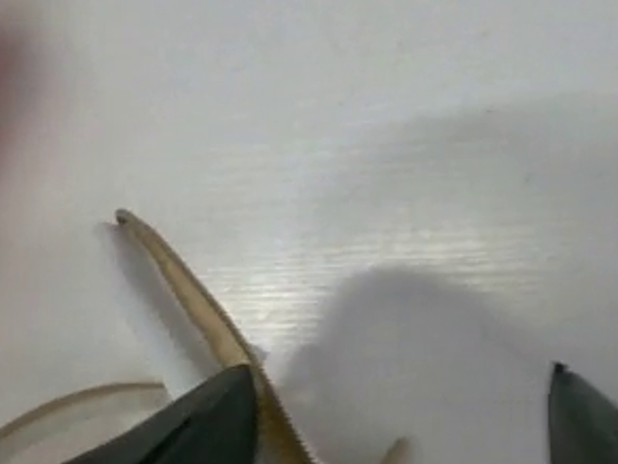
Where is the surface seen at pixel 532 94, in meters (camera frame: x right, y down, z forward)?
(0.081, -0.050, 0.297)

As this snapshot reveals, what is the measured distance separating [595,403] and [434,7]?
0.228 metres

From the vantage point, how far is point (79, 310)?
372 millimetres

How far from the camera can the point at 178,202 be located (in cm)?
35.7

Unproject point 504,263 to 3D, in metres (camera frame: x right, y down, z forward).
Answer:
(0.071, 0.011, 0.294)

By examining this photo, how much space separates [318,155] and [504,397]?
0.387 feet

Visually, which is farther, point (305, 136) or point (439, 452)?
point (305, 136)

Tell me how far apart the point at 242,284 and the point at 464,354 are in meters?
0.095

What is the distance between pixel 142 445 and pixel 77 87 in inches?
11.93

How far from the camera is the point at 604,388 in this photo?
0.273 meters

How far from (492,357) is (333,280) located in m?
0.069

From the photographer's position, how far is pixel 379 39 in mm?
326

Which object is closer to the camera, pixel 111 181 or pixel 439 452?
pixel 439 452

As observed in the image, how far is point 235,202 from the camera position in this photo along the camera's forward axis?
1.132ft

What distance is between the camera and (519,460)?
283 millimetres

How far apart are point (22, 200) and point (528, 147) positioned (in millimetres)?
227

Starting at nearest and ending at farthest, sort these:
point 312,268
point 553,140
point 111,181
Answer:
point 553,140 < point 312,268 < point 111,181

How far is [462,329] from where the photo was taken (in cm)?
29.8

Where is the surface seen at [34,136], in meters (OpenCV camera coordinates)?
(-0.120, -0.042, 0.393)

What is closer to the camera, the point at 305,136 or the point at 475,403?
the point at 475,403

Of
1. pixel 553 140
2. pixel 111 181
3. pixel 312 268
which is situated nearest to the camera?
pixel 553 140

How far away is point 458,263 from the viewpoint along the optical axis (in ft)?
0.989

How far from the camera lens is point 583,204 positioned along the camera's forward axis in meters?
0.285
